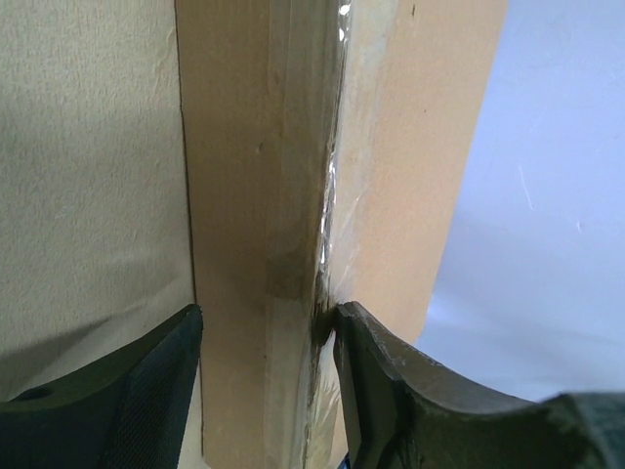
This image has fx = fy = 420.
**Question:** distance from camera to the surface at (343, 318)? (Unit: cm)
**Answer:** 13.1 centimeters

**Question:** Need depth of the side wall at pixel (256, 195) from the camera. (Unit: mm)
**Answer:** 126 millimeters

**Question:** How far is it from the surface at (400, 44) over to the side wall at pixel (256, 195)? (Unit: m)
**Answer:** 0.064 meters

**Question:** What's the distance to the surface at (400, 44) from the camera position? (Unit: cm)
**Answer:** 12.9 centimeters

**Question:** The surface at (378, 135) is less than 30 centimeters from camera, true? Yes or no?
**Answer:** Yes

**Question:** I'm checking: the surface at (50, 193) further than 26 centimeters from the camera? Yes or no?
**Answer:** No

